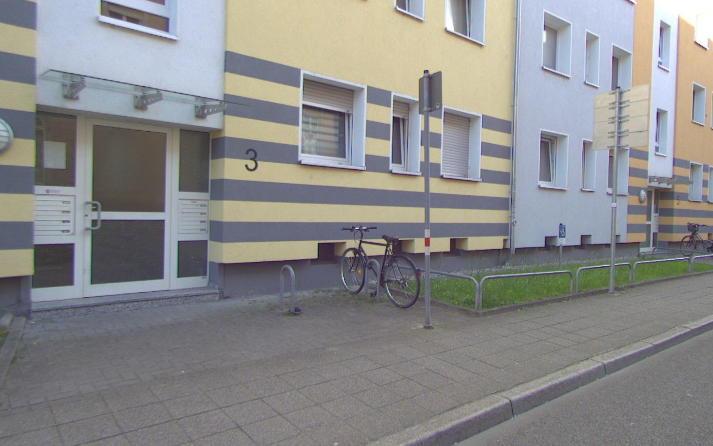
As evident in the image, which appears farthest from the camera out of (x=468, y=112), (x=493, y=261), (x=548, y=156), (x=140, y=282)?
(x=548, y=156)

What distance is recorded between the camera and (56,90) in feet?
17.7

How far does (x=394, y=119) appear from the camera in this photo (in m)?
9.18

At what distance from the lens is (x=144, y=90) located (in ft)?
19.1

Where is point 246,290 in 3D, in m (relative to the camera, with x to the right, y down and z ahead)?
(-1.57, 0.92, 7.01)

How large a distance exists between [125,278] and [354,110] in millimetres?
4309

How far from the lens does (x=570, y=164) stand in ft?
40.1

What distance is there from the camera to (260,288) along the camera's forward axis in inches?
282

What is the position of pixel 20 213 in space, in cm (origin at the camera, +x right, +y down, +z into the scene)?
(-351, -10, 520)

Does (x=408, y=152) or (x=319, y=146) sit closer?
(x=319, y=146)

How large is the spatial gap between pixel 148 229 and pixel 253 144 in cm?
174

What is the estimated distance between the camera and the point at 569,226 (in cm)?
1230

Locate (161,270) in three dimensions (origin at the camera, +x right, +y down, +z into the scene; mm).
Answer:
(-2590, 601, 6559)

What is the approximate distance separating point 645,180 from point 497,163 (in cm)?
720

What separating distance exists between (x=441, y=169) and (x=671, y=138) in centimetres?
1118

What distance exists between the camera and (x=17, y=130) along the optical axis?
5124 millimetres

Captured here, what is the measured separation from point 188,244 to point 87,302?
1.45 metres

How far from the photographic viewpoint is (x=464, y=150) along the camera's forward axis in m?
10.2

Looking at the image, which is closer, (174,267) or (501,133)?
(174,267)

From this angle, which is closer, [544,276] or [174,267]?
[174,267]

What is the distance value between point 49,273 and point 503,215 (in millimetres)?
8421

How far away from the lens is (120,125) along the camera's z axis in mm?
6167

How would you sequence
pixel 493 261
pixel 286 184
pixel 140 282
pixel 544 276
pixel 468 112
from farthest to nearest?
pixel 493 261 → pixel 468 112 → pixel 544 276 → pixel 286 184 → pixel 140 282
